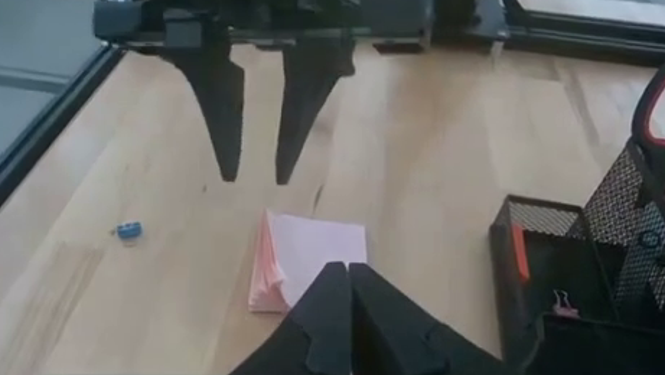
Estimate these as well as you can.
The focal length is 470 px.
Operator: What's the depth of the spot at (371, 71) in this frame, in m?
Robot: around 0.511 metres
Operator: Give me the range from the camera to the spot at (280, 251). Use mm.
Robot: around 310 millimetres
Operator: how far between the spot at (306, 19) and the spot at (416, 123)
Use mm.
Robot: around 231 millimetres
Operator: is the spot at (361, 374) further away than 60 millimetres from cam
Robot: yes
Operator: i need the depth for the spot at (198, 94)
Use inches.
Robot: around 10.1 inches
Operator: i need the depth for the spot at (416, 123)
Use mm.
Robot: around 451 millimetres
